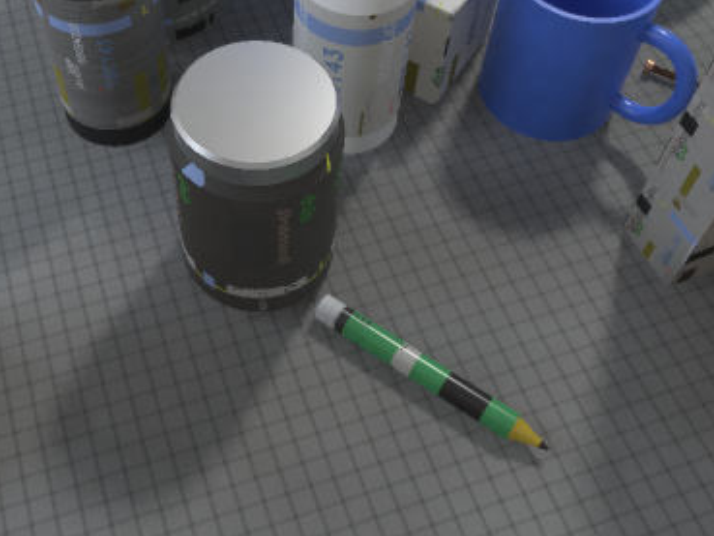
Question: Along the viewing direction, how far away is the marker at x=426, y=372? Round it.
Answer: Roughly 45 centimeters.

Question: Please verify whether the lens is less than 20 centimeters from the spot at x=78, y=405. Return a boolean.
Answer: False

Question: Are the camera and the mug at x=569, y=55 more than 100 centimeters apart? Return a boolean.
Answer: False

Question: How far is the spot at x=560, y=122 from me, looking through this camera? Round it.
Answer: Estimated at 53 centimeters.

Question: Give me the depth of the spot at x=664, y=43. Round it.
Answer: About 48 centimeters from the camera.

